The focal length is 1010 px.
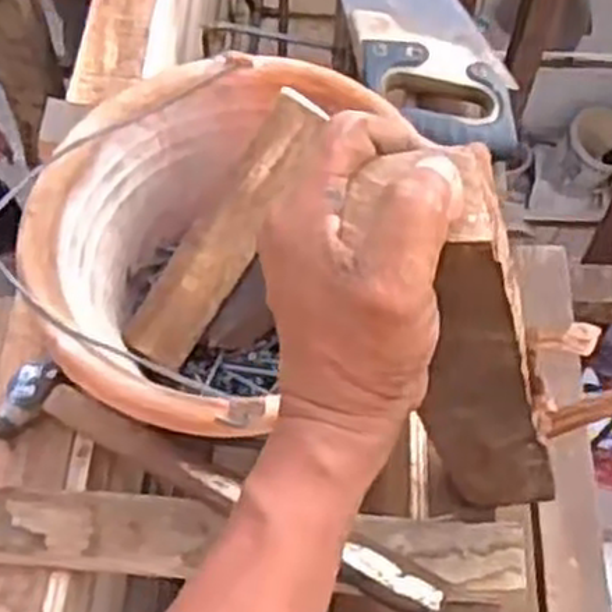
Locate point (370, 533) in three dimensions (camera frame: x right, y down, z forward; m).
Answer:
(0.040, 0.135, 0.632)

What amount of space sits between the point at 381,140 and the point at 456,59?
427 millimetres

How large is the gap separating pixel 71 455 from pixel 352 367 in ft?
1.101

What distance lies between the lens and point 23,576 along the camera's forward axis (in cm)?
62.6

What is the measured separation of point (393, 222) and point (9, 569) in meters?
0.379

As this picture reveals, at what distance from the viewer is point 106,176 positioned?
26.14 inches

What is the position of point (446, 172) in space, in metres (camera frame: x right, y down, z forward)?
(0.052, -0.049, 0.367)

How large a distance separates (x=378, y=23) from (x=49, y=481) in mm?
417

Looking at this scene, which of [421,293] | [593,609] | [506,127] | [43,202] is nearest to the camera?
[421,293]

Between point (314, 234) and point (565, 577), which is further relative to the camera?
point (565, 577)

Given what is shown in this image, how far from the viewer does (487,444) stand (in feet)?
1.811

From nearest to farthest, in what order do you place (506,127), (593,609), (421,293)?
(421,293), (506,127), (593,609)

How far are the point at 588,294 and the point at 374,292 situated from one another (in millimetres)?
908

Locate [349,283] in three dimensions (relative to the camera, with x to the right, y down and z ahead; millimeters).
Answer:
(15, -8, 363)

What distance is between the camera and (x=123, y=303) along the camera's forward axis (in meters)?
0.708

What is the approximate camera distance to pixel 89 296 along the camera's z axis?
66.0cm

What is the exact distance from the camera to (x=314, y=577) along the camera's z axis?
378 millimetres

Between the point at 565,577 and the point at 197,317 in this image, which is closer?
the point at 197,317

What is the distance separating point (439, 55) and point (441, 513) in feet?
1.153

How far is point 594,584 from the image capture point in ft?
3.284

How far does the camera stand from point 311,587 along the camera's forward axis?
37.7 centimetres

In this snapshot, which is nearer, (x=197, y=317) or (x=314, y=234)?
(x=314, y=234)

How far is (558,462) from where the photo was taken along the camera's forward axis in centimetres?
102.7
